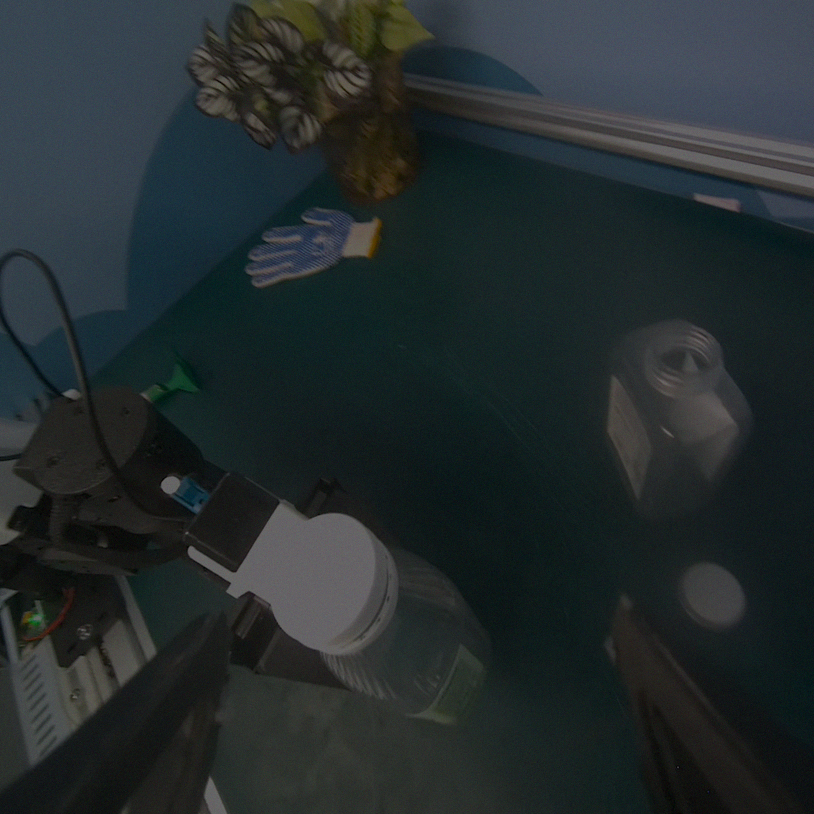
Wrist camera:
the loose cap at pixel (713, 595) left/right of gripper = right
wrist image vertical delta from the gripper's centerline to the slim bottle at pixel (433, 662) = 9.0 cm down
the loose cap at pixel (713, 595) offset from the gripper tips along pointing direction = 16.9 cm
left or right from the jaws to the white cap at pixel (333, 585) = left
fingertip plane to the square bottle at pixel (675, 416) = 17.2 cm
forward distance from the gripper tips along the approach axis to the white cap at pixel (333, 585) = 4.2 cm
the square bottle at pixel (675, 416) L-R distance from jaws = 14.7 cm to the right
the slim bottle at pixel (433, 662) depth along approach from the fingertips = 5.7 cm
